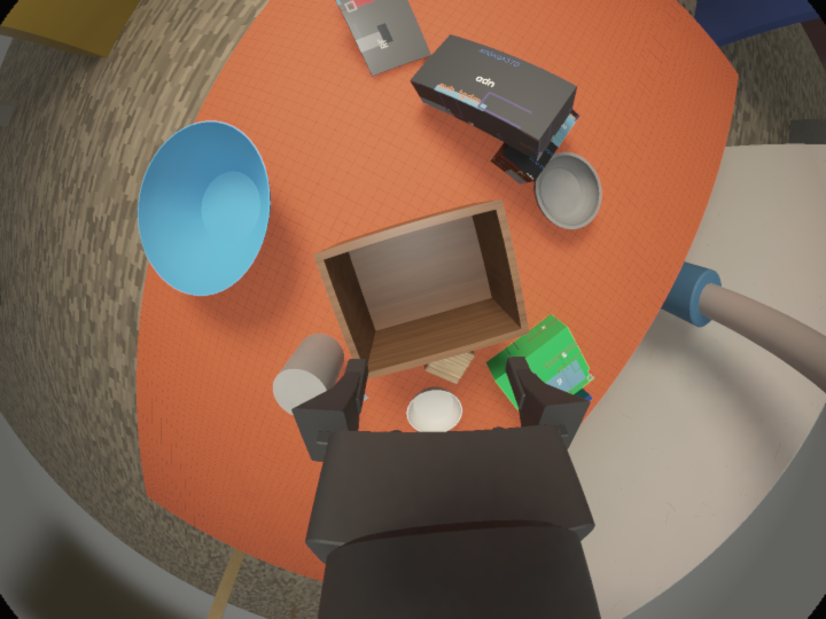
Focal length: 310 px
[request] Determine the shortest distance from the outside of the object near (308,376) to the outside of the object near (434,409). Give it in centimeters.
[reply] 8.6
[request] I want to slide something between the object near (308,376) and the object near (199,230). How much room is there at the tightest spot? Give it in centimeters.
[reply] 8.9
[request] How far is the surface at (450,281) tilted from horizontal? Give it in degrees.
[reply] 0
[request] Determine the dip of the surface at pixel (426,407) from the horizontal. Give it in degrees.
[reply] 0
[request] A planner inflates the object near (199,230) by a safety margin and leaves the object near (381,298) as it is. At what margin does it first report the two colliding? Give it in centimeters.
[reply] 5.2
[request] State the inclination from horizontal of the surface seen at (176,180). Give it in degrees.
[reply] 57
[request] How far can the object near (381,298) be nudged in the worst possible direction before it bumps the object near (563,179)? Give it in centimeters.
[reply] 5.9
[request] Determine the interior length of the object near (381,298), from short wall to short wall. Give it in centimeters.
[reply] 12.8
